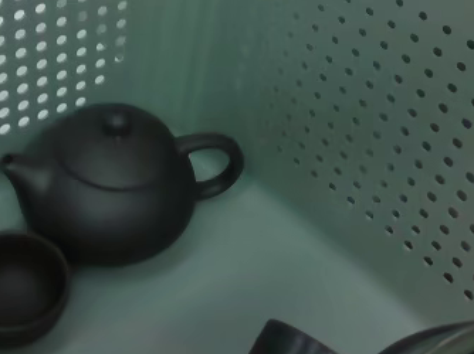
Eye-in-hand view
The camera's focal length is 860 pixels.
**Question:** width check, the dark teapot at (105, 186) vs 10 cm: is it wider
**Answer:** no

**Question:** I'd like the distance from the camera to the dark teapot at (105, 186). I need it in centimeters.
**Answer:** 35.9

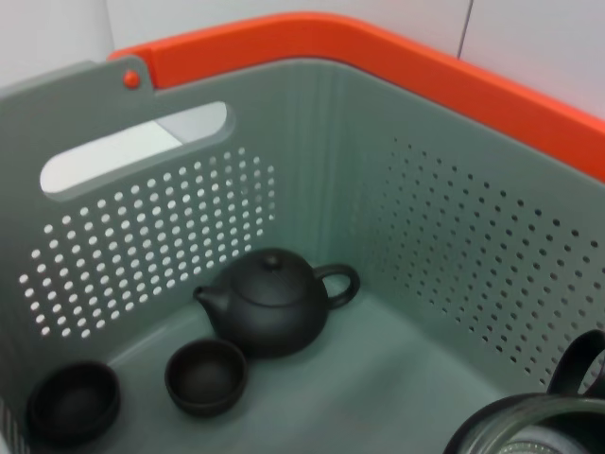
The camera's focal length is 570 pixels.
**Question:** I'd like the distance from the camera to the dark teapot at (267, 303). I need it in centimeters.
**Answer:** 35.5

